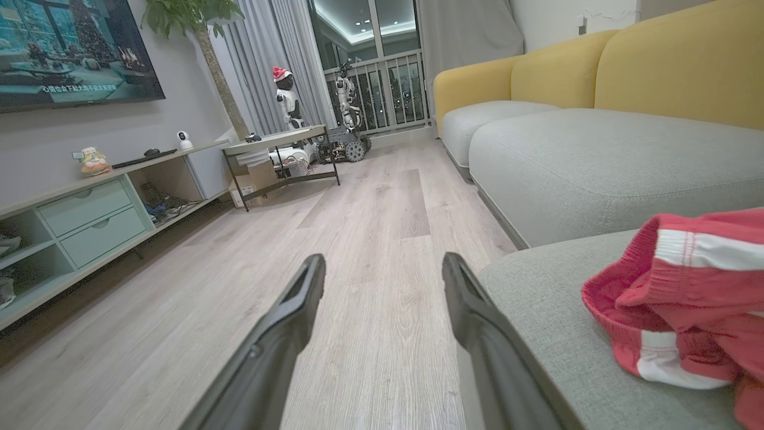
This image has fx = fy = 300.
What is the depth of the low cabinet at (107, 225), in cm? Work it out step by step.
Actual span ≈ 38.3 cm
Edges: (80, 180), (124, 252)
Apparent span = √((124 - 80)² + (252 - 180)²) = 84 px
Distance from the camera = focal length · actual span / apparent span = 300 · 38.3 / 84 = 136.8 cm
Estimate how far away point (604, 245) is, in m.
0.364
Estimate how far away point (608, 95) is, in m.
1.346
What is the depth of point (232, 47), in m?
3.179
